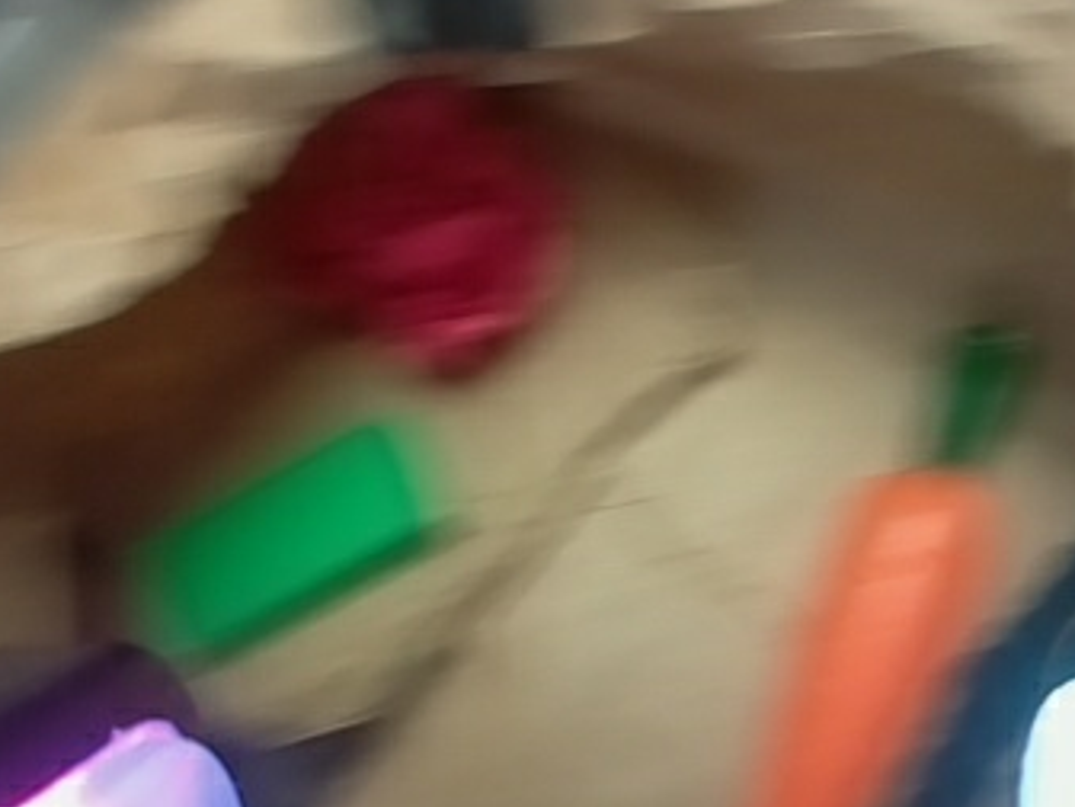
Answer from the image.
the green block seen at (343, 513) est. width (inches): 1
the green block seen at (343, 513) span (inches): 3
